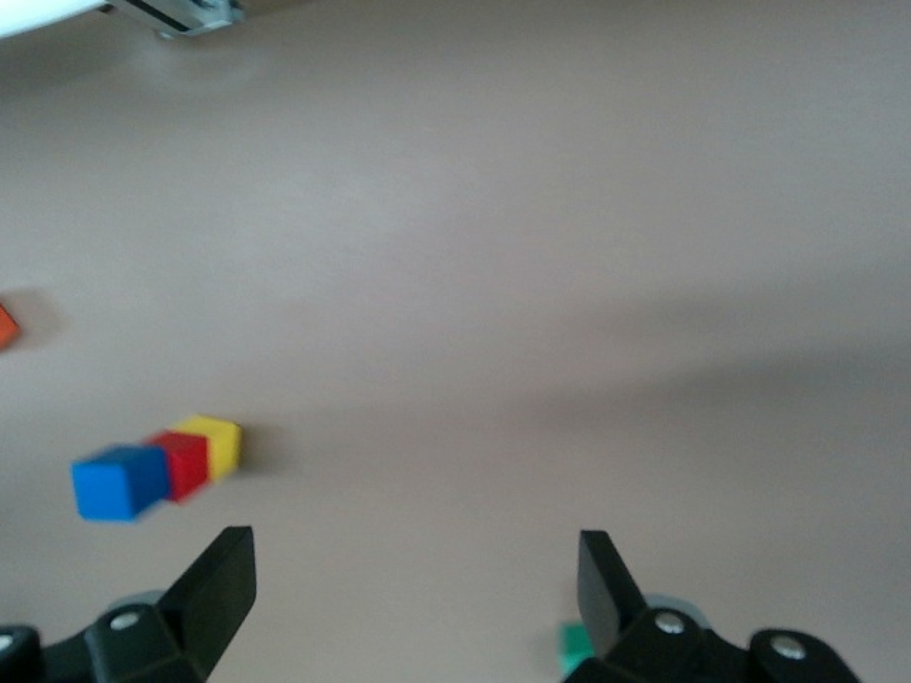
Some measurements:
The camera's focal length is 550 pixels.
To line the gripper up with the blue block @ (121, 480), it needs to move 0.250 meters to the left.
In the gripper's forward direction, the gap from the tips to the blue block @ (121, 480) measures 0.257 meters.
The separation between the fingertips and the red block @ (185, 448) measures 0.401 meters.
